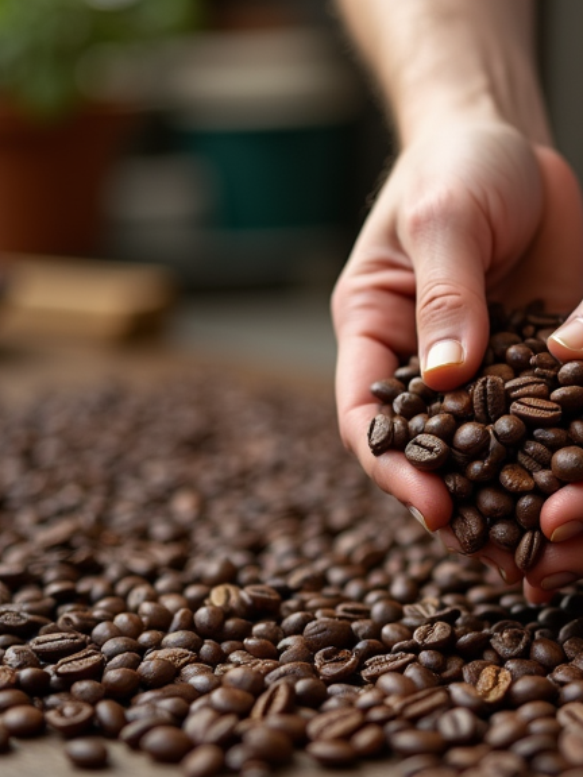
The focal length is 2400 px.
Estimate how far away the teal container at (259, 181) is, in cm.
208.0
